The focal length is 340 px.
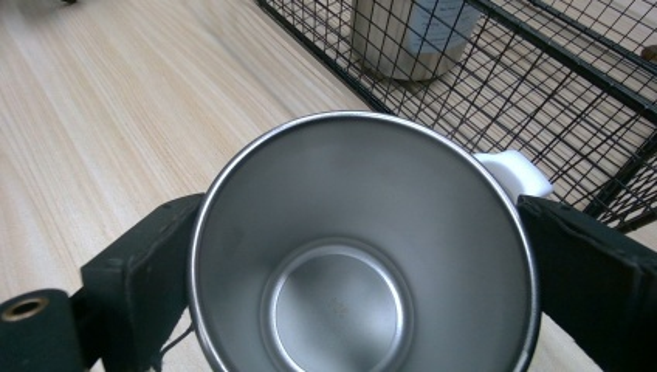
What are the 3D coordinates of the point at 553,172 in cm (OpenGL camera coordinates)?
(14.9, 0.8, -22.0)

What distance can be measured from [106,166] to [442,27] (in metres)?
0.224

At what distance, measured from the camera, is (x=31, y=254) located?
181 millimetres

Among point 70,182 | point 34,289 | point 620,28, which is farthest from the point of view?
point 620,28

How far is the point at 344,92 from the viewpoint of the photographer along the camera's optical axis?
250 mm

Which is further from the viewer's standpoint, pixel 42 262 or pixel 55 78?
pixel 55 78

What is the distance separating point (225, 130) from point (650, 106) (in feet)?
0.697

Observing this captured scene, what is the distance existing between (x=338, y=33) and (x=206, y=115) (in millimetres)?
125

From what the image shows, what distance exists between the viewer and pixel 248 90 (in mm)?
247

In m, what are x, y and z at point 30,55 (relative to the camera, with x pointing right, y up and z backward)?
(-0.226, 0.099, -0.254)

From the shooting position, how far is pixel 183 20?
283 mm

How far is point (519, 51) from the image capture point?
0.913 ft

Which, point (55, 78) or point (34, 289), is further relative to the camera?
point (55, 78)

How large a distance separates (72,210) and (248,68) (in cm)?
15.0

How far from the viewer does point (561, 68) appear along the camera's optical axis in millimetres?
271

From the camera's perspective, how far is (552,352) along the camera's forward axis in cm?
17.2

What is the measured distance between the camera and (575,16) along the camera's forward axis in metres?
0.309
